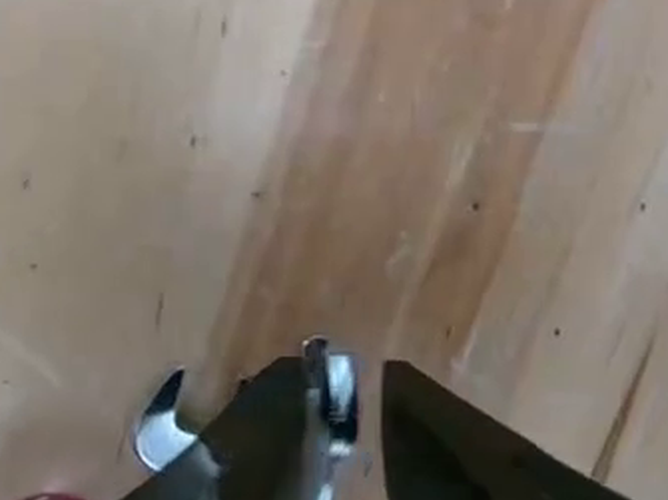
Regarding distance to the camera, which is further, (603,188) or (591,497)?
(603,188)

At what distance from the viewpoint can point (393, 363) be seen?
0.104 meters

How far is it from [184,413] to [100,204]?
3.9cm

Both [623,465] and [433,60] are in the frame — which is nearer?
[433,60]

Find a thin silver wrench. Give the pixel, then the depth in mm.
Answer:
(322, 407), 112 mm

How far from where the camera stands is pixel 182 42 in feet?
0.319

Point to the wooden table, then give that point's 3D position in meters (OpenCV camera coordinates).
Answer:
(42, 148), at (-0.043, -0.015, 0.093)

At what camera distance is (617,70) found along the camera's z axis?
0.424ft

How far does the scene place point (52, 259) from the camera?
9.6 centimetres

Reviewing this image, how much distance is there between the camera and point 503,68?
0.392ft

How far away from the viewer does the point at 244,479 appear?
63mm

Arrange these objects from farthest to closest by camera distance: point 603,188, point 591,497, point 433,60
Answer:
point 603,188, point 433,60, point 591,497

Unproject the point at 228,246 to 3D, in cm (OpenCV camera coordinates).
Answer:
(-1.8, -0.1, 10.7)

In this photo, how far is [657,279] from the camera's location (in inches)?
5.72

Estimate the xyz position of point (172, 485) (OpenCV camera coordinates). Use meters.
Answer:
(-0.016, 0.023, 0.061)

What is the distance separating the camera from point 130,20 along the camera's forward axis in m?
0.094

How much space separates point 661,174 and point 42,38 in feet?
0.396

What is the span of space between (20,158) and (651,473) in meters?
0.154

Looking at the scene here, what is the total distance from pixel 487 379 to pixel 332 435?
0.037 metres
